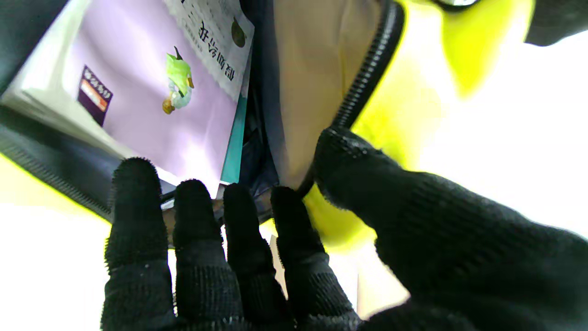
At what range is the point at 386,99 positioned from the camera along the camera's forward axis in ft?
0.369

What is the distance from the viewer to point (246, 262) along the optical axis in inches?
4.34

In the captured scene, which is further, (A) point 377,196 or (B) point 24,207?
(B) point 24,207

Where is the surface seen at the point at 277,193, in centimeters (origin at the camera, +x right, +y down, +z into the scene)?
(-0.4, 1.5, 13.1)

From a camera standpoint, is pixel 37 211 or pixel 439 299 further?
pixel 37 211

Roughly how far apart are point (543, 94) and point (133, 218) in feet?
2.151

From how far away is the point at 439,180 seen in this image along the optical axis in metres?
0.063

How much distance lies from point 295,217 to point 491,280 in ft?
0.274

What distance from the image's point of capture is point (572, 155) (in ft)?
1.333

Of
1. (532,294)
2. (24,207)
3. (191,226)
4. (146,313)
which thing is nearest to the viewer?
(532,294)

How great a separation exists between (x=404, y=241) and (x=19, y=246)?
0.651 feet

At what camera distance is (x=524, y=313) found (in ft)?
0.145

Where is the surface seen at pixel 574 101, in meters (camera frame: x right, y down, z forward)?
(0.505, -0.111, 0.425)

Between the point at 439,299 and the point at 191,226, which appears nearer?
the point at 439,299

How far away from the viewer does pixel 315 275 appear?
10.7 cm

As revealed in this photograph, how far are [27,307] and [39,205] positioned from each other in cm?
6.1

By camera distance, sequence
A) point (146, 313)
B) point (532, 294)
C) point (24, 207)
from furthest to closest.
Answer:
1. point (24, 207)
2. point (146, 313)
3. point (532, 294)

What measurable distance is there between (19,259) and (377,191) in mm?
196

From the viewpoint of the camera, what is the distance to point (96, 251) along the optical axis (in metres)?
0.179

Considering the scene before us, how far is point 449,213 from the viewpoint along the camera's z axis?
5.7cm

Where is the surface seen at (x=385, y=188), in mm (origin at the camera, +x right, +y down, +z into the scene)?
(28, 6, 69)

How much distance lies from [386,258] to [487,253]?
0.91 inches

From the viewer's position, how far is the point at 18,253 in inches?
5.49
